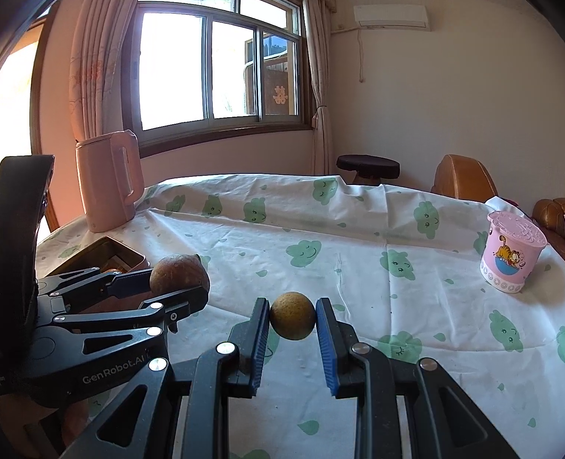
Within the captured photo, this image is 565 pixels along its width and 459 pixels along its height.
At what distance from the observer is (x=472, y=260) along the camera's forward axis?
25.3cm

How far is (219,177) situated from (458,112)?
231.7cm

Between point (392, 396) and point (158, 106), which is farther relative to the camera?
point (158, 106)

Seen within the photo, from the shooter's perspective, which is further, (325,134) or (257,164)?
(325,134)

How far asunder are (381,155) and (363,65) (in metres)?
1.05

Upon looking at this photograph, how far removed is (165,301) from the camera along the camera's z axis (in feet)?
0.41

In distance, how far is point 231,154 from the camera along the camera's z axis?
1.53 metres

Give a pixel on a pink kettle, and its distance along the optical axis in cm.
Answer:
(110, 183), 38.6 cm

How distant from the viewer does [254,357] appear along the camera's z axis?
0.238 ft

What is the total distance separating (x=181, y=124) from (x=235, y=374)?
1.48 meters

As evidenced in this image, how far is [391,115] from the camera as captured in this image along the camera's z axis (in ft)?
6.32

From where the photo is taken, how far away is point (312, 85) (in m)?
1.95

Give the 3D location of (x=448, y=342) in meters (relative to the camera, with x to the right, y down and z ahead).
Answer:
(0.151, 0.100, 0.148)

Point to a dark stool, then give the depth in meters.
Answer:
[367,167], 1.804 meters

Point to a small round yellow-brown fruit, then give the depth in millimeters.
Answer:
[292,315], 108 millimeters

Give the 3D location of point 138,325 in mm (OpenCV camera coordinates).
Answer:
(-76, 49, 94)

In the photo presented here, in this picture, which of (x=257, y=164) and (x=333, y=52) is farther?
(x=333, y=52)

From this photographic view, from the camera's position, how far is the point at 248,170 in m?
1.70

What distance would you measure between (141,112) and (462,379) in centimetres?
149.6

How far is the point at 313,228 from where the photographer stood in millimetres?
350

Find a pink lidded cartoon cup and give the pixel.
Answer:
[510,257]
